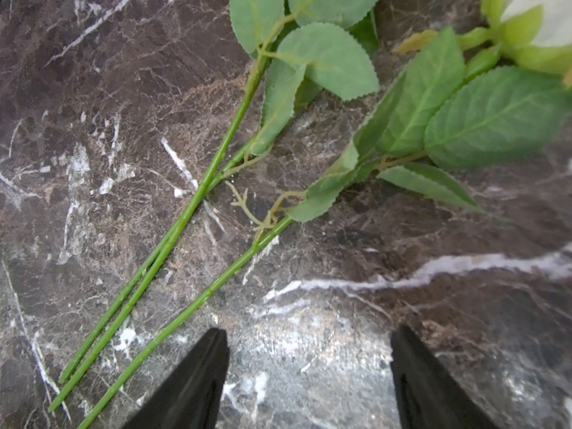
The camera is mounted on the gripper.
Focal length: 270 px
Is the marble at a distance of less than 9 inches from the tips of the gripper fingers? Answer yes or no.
No.
